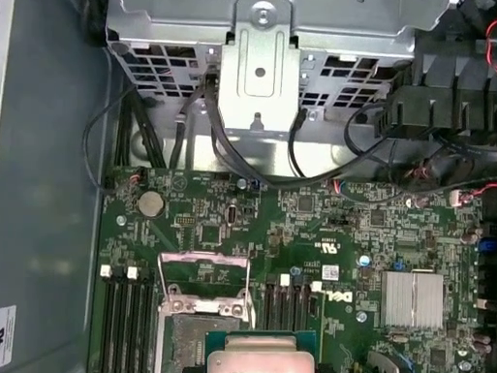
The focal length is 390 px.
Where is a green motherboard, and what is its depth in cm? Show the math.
Location: (379, 278)
Edge pixels: (94, 293), (477, 312)
Span in the image = sqrt((477 - 94)**2 + (312 - 293)**2) = 383 px
True span ~ 30.2 cm
Depth = focal length * true span / span in the image = 390 * 30.2 / 383 = 30.8 cm
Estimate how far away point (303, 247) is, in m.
0.30
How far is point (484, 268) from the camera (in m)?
0.30
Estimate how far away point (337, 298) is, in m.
0.30
